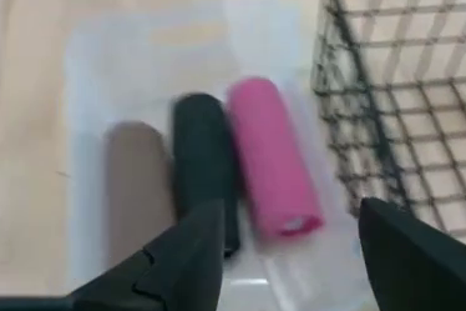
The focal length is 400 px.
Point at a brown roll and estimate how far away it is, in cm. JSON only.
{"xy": [141, 212], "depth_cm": 22.3}
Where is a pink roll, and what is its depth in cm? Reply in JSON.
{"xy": [284, 206], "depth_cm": 23.4}
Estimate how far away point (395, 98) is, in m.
0.338
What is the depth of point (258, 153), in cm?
25.4
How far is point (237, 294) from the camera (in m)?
0.252
